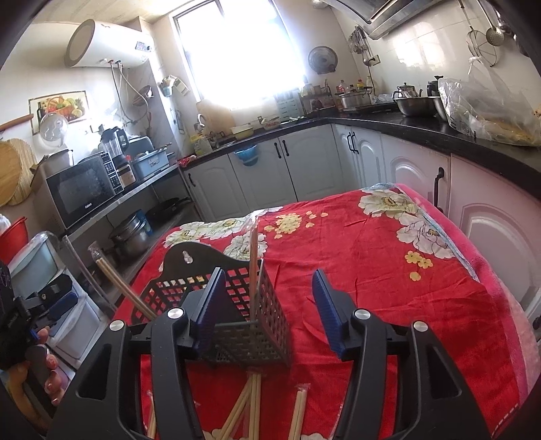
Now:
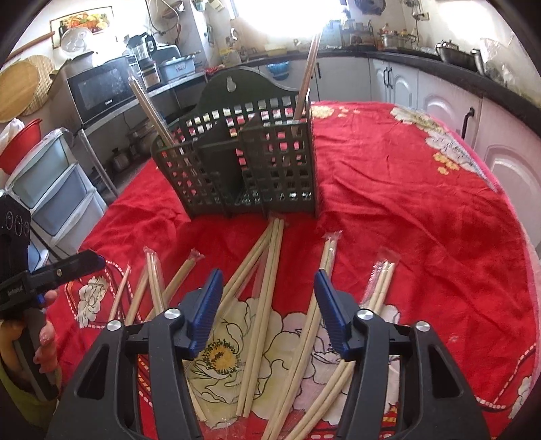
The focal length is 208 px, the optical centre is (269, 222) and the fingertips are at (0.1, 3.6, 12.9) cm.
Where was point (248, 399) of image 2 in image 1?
out of view
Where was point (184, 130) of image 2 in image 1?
[157, 291]
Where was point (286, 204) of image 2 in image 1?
[260, 361]
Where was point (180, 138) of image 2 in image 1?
[156, 300]
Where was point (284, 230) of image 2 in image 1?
[261, 383]
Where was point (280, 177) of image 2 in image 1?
[249, 349]
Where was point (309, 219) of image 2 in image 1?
[283, 370]
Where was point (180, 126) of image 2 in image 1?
[153, 287]
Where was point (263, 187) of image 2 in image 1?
[236, 353]
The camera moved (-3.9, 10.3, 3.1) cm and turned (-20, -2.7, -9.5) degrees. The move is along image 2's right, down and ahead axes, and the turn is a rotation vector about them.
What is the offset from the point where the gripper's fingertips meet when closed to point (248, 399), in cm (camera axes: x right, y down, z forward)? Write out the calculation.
Same point in image 1: out of view, so can't triangulate
Depth by eye: about 11.0 cm
Right of the camera: about -1.5 cm
Down from the camera: about 12.9 cm
From the fingertips = (right, down, depth) - fingertips = (-1.5, 12.9, 11.0) - (0.1, 3.6, 12.9) = (-1.6, 9.3, -1.9) cm
If I closed now, would that point be between the fingertips? no
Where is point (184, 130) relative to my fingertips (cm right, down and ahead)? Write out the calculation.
Same point in image 1: (157, 291)
Lens distortion: too large to triangulate
Depth by eye: about 23.8 cm
Right of the camera: about -11.2 cm
Down from the camera: about -12.1 cm
From the fingertips = (right, down, depth) - fingertips = (-11.2, -12.1, 23.8) - (0.1, 3.6, 12.9) = (-11.3, -15.7, 10.9) cm
If I closed now, would that point be between the fingertips? no
